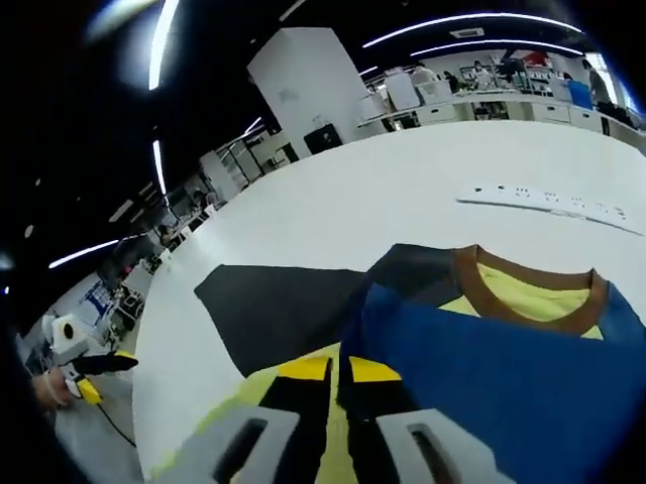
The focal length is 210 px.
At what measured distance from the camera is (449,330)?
0.117 metres

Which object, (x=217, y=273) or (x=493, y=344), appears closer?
(x=493, y=344)

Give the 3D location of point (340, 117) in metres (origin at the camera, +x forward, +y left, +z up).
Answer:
(2.203, -0.076, 1.714)

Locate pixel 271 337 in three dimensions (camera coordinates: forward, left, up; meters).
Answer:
(0.186, 0.060, -0.076)

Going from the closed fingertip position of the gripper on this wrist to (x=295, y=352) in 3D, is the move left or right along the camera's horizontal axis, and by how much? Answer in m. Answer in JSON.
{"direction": "left", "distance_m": 0.044}

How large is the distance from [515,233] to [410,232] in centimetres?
11.5

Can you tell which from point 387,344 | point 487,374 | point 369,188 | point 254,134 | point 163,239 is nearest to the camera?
point 487,374

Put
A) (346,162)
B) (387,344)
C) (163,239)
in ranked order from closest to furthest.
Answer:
(387,344)
(346,162)
(163,239)

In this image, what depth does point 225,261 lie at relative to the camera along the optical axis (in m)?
0.408

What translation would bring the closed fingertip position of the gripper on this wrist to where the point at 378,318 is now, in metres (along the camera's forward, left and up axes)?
(0.017, -0.020, 0.012)

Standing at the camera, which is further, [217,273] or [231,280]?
[217,273]

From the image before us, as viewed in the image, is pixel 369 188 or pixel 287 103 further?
pixel 287 103

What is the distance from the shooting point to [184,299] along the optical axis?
1.211 feet

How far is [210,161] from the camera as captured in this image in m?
4.520

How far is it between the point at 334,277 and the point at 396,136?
2.248ft

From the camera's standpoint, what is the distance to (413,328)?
130 mm

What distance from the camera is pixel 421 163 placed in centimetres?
36.6

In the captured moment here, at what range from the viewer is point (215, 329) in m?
0.237

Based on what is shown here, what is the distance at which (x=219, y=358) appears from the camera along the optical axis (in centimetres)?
19.2

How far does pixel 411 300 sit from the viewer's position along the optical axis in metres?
0.147

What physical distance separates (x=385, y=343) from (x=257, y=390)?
107 millimetres

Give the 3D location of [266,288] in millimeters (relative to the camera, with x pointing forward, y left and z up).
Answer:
(254, 84, -40)

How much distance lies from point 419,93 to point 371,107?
54.5 cm

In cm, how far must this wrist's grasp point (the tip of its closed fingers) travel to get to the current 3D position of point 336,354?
2.4

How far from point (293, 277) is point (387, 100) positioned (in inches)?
91.54

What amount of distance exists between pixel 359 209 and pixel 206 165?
5.874m

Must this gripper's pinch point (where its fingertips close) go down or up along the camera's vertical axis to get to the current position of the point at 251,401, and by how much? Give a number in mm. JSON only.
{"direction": "down", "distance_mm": 58}
